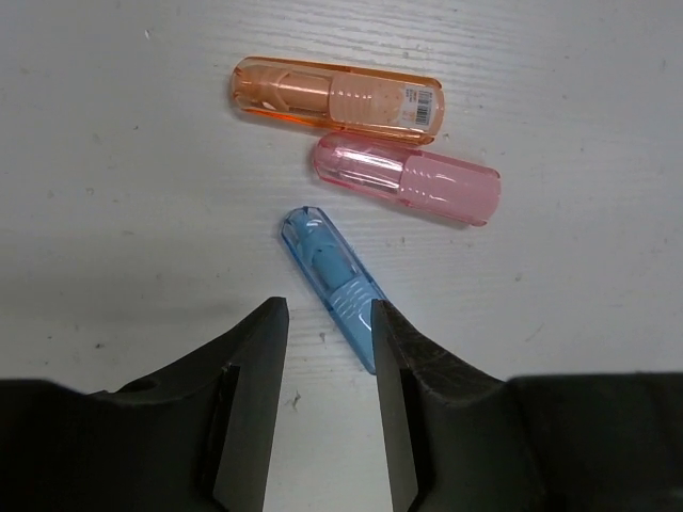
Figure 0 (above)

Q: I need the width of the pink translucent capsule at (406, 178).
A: About 23 millimeters
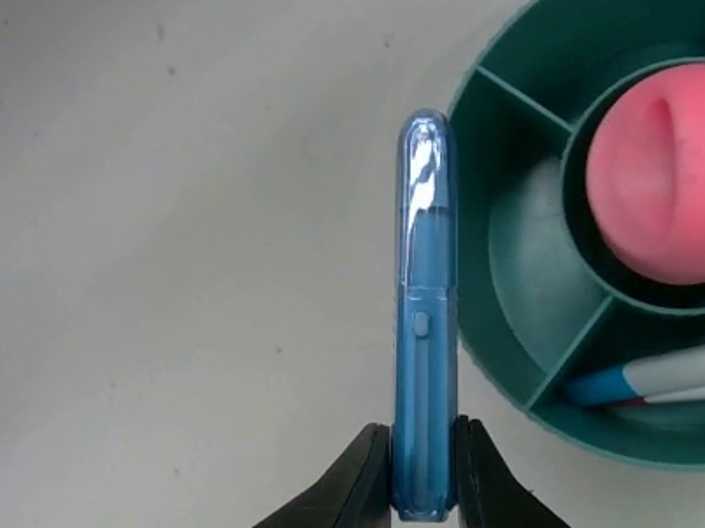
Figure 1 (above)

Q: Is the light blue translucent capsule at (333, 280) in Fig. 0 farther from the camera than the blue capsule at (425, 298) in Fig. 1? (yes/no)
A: Yes
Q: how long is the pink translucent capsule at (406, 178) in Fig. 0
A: About 85 millimeters
